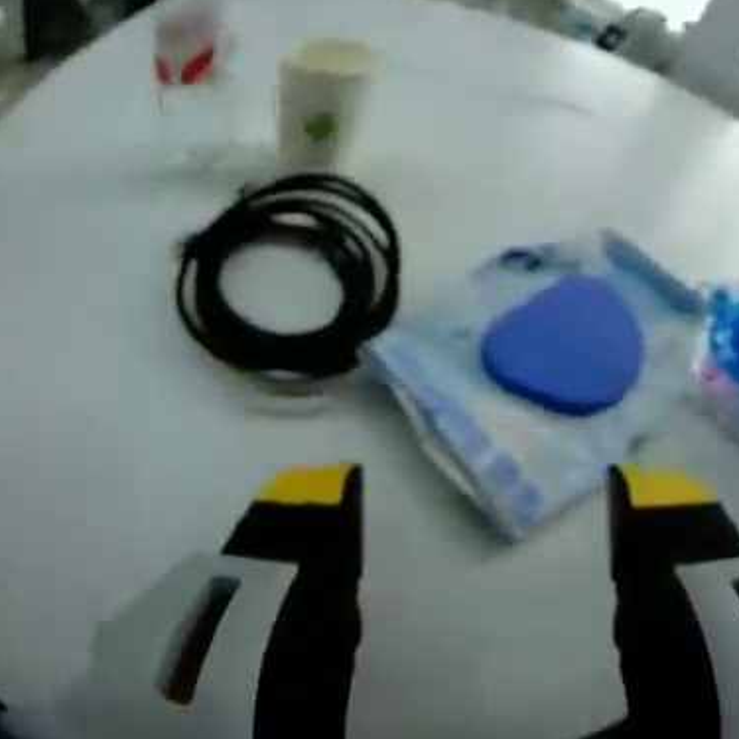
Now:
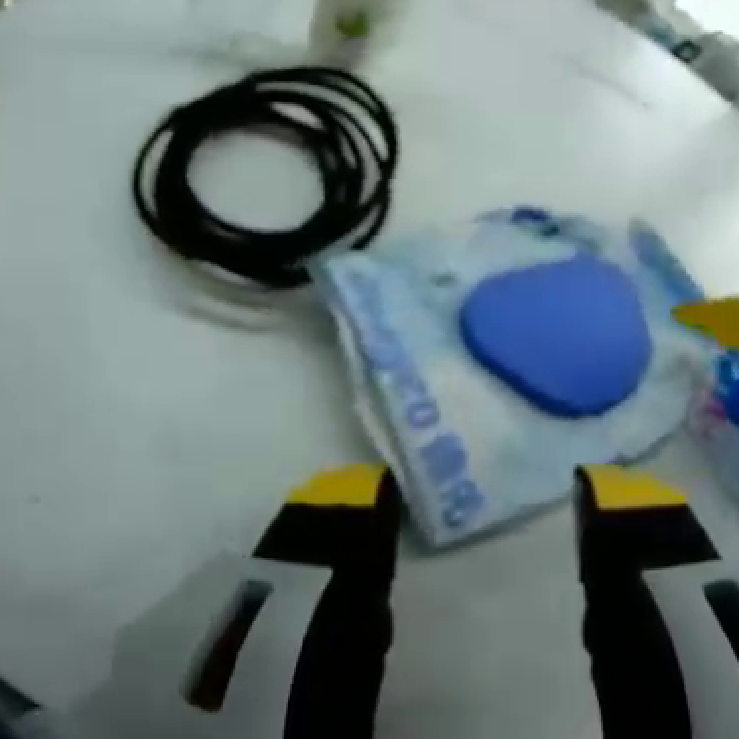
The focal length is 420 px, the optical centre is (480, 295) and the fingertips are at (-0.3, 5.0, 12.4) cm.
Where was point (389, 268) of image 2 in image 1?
[415, 336]
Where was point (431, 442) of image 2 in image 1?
[490, 461]
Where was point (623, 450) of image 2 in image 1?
[638, 429]
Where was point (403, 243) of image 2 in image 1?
[419, 312]
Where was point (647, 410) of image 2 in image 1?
[651, 390]
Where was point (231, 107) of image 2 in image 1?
[238, 227]
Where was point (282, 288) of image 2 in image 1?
[331, 375]
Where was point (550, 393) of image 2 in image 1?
[570, 399]
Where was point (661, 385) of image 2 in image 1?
[658, 366]
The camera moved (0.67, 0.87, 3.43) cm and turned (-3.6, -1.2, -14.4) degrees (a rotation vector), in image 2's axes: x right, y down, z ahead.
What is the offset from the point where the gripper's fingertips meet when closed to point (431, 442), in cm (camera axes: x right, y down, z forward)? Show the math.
Same point in image 1: (490, 461)
Lens distortion: small
Without the rotation = (490, 461) rotated by (3.6, 1.2, 14.4) degrees = (461, 430)
Parallax in x = 461 - 431 = 30 px
Pixels from centre = 461 - 480 = -19 px
Depth = (focal length * move right - pixels from centre * move ahead) / parallax = (420 * 0.67 - (-19) * 3.43) / 30 = (281.4 - (-65.17)) / 30 = 346.57 / 30 = 11.6 cm
Right of the camera ≈ -1.4 cm
Down from the camera ≈ 4.2 cm
Offset = (right, down, depth) - fingertips = (-1.4, 4.2, 11.6) - (-0.3, 5.0, 12.4) = (-1.1, -0.8, -0.8) cm
Between the fingers? yes
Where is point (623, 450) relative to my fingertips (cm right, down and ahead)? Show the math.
Same point in image 1: (638, 429)
Lens distortion: too large to triangulate
Depth ≈ 15.6 cm
Right of the camera ≈ 5.9 cm
Down from the camera ≈ 6.3 cm
Offset = (right, down, depth) - fingertips = (5.9, 6.3, 15.6) - (-0.3, 5.0, 12.4) = (6.2, 1.3, 3.2) cm
Between the fingers? no
